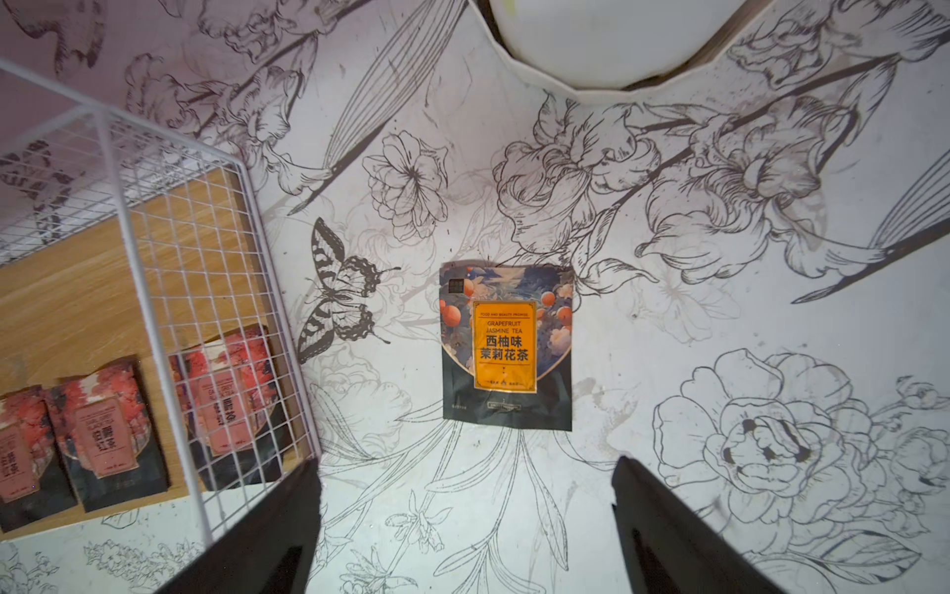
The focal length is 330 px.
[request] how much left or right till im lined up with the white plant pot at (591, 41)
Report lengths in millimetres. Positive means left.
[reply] -51
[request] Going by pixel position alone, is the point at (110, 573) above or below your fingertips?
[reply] below
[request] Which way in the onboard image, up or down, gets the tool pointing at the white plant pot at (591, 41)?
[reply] up
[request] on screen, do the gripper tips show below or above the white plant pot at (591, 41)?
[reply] below
